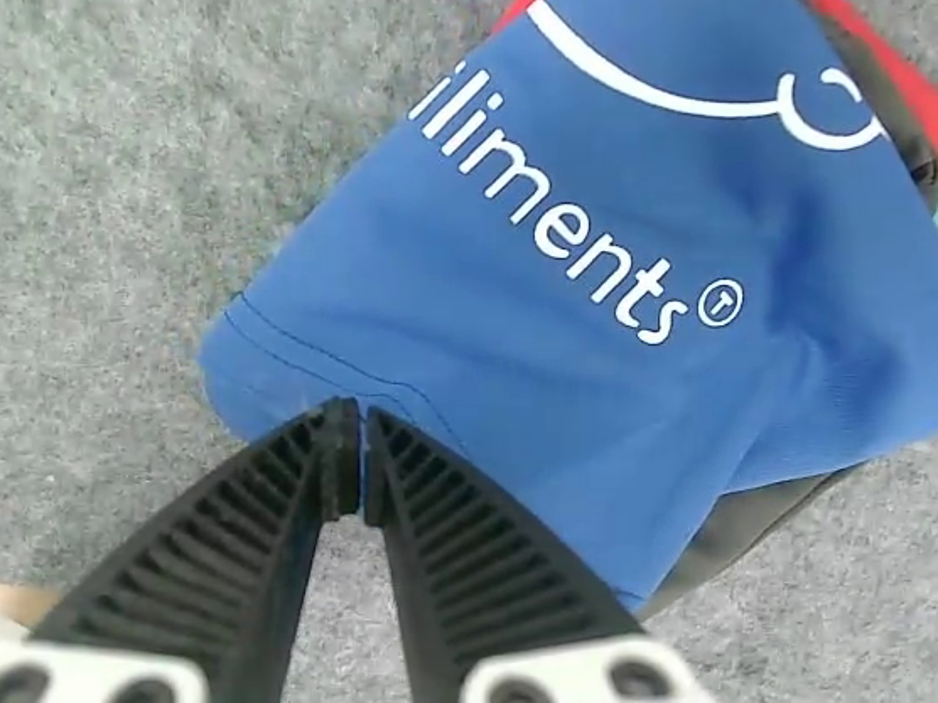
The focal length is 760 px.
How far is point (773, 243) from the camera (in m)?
0.183
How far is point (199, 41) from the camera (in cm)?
22.4
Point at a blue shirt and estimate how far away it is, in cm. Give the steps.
Pixel: (631, 263)
Opposite edges: (419, 103), (764, 482)
Span in pixels = √((764 − 419)² + (482 − 103)²) = 513 px
Real span ≈ 13.5 cm
Depth = focal length × real span / span in pixels = 760 × 13.5 / 513 = 20.0 cm
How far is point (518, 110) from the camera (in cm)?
17.5
